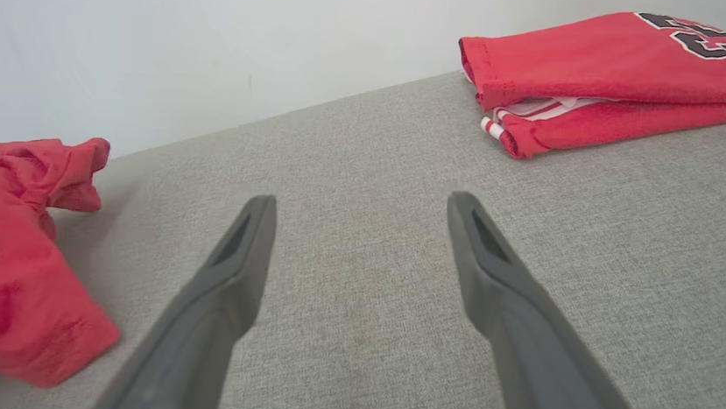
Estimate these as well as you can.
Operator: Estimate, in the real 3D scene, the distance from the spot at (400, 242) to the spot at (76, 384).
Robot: 17.1 cm
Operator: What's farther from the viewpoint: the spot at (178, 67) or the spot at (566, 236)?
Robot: the spot at (178, 67)
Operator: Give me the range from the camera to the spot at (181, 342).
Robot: 7.2 cm
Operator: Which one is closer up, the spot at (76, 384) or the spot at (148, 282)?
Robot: the spot at (76, 384)
